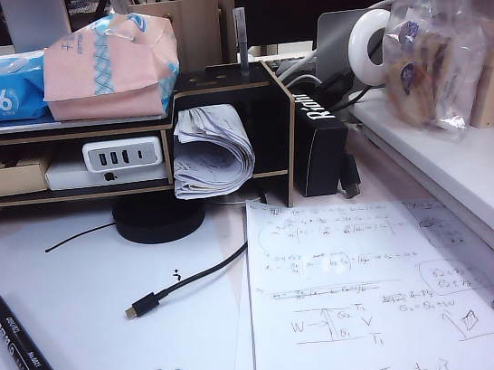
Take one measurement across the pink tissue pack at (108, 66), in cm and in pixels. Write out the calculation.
Physical size ≈ 14.3 cm
Opposite edges: (43, 68), (177, 64)
Size in the image = sqrt((177 - 43)^2 + (68 - 64)^2) = 134 px
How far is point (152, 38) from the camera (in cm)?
44.6
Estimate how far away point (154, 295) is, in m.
0.334
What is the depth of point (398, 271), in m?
0.347
